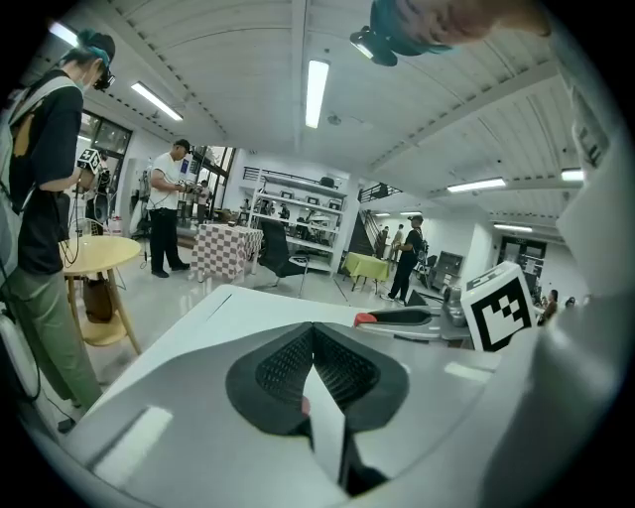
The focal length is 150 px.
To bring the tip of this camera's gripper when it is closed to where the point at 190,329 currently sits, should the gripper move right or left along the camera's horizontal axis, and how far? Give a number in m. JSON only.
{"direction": "left", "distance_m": 0.224}

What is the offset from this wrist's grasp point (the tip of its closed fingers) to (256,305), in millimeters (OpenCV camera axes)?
(-150, 79, 235)

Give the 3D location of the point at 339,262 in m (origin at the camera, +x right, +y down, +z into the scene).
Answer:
(0.663, 0.279, 3.794)

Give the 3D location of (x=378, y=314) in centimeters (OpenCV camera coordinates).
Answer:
(9.1, 8.8, 19.3)

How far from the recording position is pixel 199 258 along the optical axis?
1600 millimetres

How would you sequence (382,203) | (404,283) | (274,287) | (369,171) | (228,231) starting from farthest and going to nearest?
(382,203)
(369,171)
(404,283)
(274,287)
(228,231)

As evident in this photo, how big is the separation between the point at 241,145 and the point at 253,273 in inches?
124.94

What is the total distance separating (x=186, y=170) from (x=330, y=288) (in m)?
5.557

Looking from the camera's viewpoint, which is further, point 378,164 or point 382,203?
point 382,203

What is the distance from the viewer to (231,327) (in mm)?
246

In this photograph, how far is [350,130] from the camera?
2.219 m

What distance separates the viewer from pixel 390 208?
4.954 metres

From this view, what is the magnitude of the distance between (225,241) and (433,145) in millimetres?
3447

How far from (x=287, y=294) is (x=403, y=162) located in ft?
11.400

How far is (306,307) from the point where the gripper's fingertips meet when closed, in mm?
309

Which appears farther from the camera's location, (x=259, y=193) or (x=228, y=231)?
(x=259, y=193)

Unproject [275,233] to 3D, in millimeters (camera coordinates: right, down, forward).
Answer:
(-413, -192, 1568)

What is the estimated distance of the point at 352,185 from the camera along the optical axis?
3412 millimetres

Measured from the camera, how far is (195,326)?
0.213 metres

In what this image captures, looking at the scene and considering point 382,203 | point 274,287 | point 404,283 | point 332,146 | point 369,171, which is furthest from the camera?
point 382,203

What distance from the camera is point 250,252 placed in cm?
194.1

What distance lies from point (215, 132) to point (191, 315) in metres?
4.282

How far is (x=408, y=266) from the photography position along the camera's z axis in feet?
7.986

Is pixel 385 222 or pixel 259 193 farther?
pixel 385 222

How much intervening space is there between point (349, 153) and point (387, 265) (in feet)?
8.612

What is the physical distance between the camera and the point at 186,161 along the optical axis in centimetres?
343.7

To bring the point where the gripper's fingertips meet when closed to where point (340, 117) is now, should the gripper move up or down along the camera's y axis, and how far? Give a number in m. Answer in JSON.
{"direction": "up", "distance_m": 2.226}
